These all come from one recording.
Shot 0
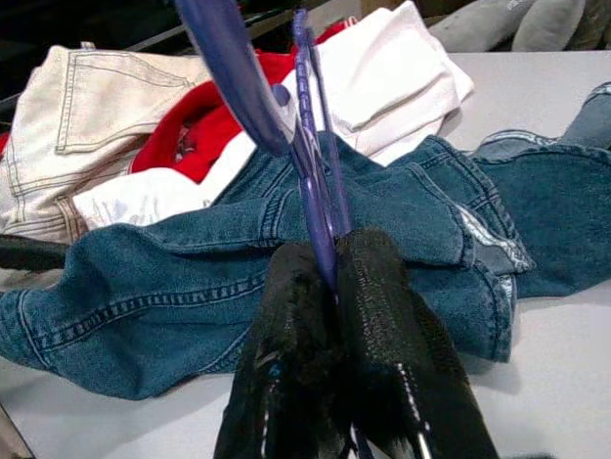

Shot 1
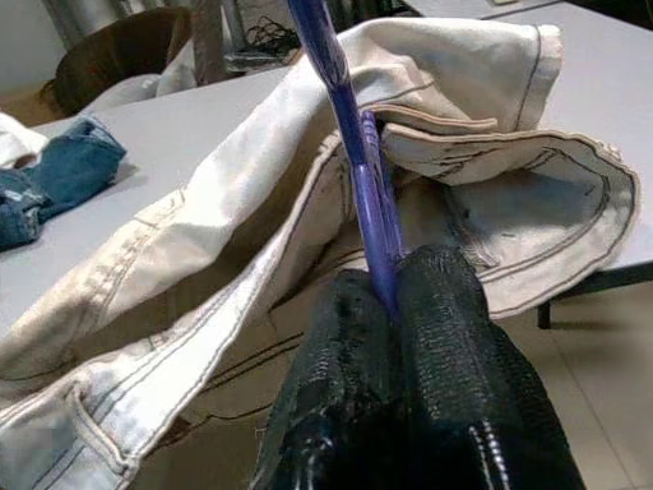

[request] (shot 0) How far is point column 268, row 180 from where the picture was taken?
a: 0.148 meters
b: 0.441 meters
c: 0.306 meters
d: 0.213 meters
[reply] c
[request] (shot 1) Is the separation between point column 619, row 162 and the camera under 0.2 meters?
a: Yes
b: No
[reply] b
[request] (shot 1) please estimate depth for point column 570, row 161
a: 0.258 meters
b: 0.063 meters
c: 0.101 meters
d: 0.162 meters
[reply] a
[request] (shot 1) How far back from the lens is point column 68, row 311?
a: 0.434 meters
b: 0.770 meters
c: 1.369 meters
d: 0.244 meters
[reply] d
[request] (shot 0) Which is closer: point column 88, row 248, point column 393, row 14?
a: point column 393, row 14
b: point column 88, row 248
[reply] b
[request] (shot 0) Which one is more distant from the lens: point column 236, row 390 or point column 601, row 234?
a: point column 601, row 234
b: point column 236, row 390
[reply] a
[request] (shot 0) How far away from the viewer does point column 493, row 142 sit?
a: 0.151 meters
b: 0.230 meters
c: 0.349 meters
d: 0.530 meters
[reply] c
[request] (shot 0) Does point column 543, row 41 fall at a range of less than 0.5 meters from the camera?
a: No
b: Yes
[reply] a
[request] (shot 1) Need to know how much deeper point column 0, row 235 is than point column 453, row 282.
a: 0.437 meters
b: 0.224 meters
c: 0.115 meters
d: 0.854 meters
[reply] a
